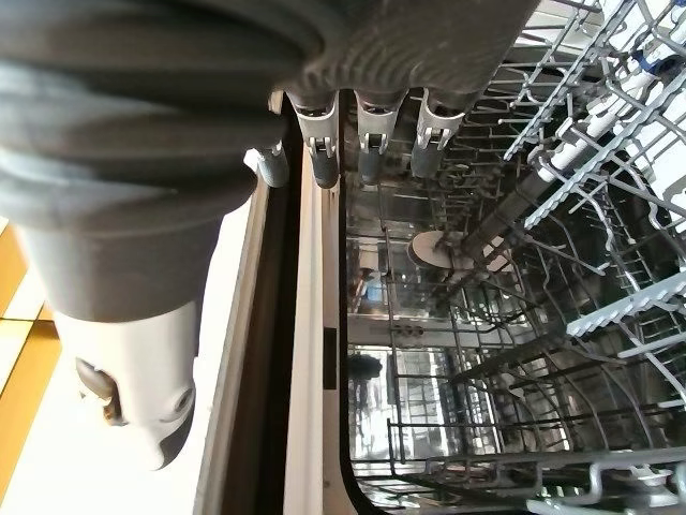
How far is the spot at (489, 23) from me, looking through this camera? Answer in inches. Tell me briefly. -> The camera is separated from the spot at (489, 23) by 2.6 in.
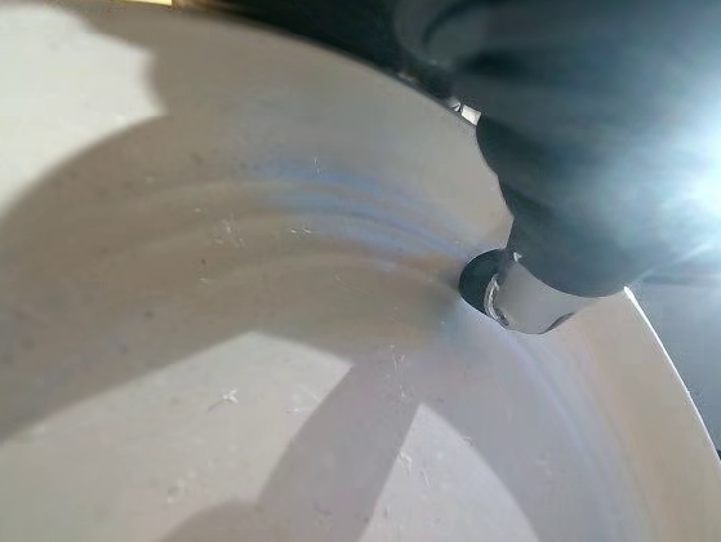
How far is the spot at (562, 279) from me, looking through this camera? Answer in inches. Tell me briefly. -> The camera is separated from the spot at (562, 279) by 3.8 in.
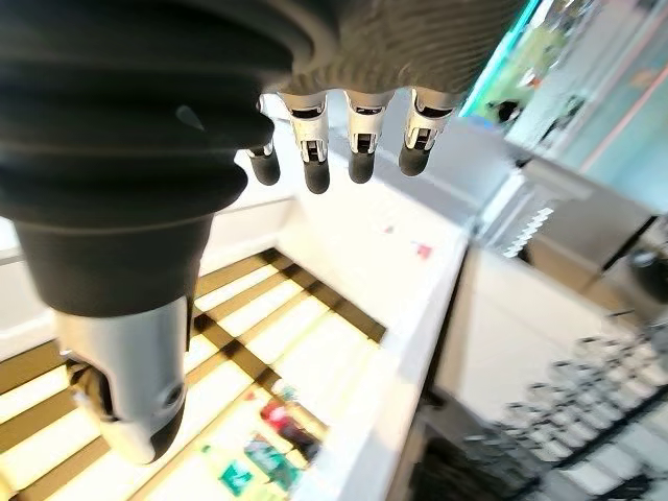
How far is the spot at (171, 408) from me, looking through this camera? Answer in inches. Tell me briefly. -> The camera is separated from the spot at (171, 408) by 3.3 in.
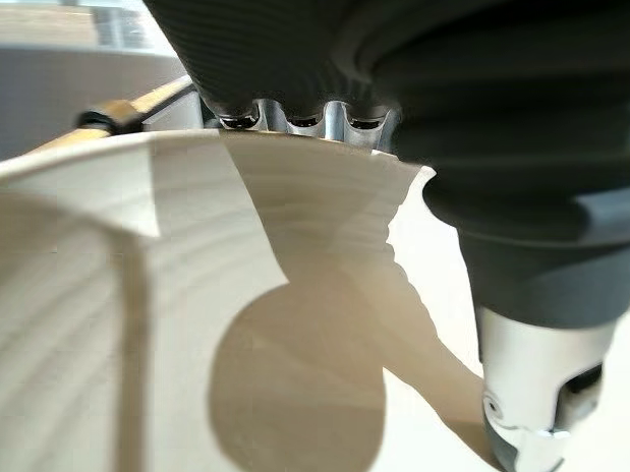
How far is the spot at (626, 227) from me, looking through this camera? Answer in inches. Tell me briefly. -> The camera is separated from the spot at (626, 227) by 2.0 in.
